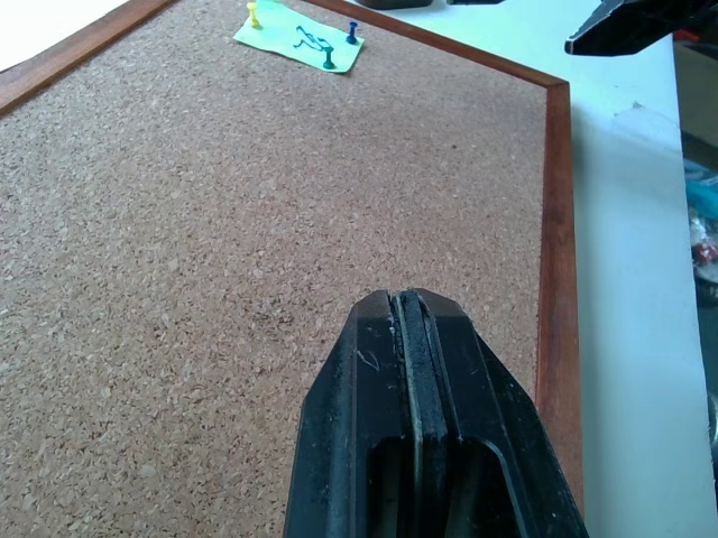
Q: Depth to the point at [424, 331], please.
A: ~0.075 m.
Q: Which object has the greater depth, the point at [512, 364] or the point at [224, 165]?
A: The point at [224, 165].
Q: Estimate the distance from the camera to the point at [239, 67].
A: ~0.261 m.
Q: Depth of the point at [240, 228] from the viewer?
A: ~0.190 m.
Q: How far does the point at [504, 325] lie from the point of view of this shot?
A: ~0.181 m.
